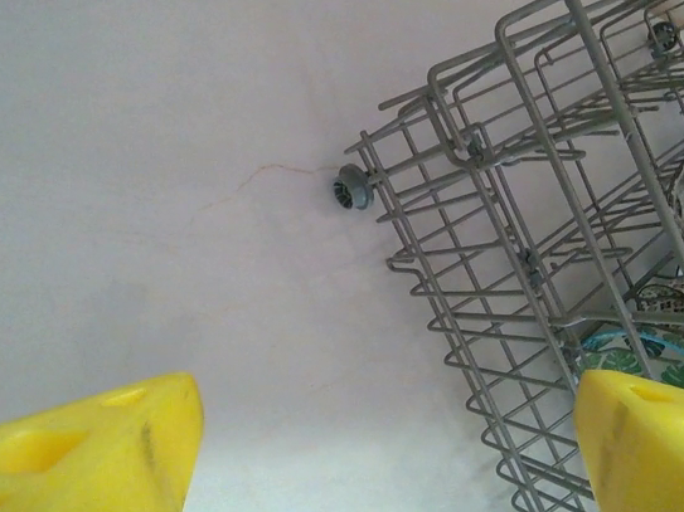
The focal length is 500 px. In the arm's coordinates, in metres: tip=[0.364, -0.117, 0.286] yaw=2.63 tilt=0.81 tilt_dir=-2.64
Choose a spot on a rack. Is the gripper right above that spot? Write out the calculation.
Rack: at (629, 139)
Going straight down, the gripper lands at: (192, 346)
Offset right in the picture ≈ 0.114 m
Offset up in the picture ≈ 0.078 m
Picture right, in the arm's axes = (cos(yaw), sin(yaw)) = (cos(2.63), sin(2.63)) = (-0.872, 0.490)
Picture up, in the arm's axes = (-sin(yaw), cos(yaw)) = (-0.490, -0.872)
Move = offset right · picture right + offset up · picture up = 0.114 · (-0.872, 0.490) + 0.078 · (-0.490, -0.872) = (-0.138, -0.012) m
New position = tip + move = (0.364, -0.117) + (-0.138, -0.012) = (0.226, -0.129) m
Distance to move = √((-0.138)² + (-0.012)²) = 0.139 m
Lined up (within 0.02 m)? 0.139 ≥ 0.02, so no
